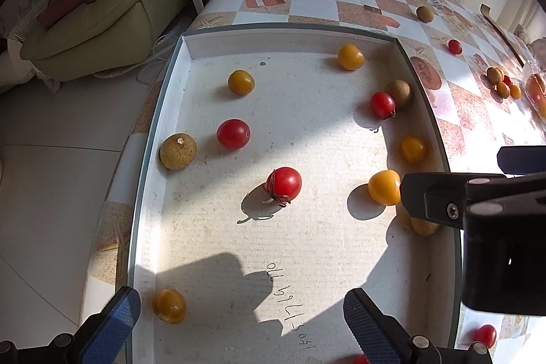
Input: Which appears later when sweeping across the photo from right to left, the red cherry tomato located at <232, 133> or the yellow fruit located at <384, 184>?
A) the yellow fruit B) the red cherry tomato
Output: B
Input: Horizontally in the camera view, the space between the yellow fruit located at <384, 184> and the red cherry tomato located at <232, 133> lies on which side of the yellow fruit located at <384, 184>, left or right?
A) right B) left
Output: B
